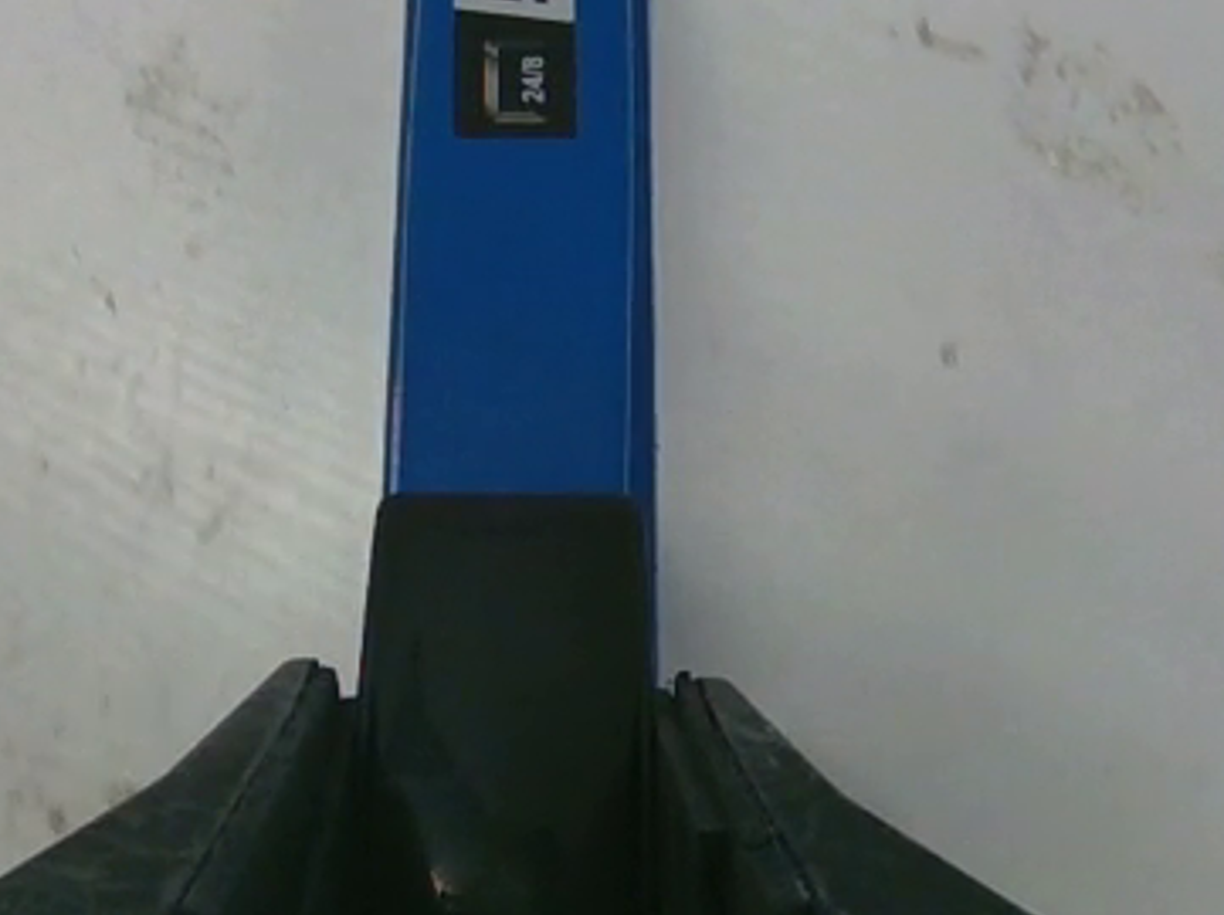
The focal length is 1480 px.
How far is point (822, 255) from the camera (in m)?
0.195
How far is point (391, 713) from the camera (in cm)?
13.1
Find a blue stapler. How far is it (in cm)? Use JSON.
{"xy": [520, 215], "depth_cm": 14.9}
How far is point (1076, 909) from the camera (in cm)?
18.6
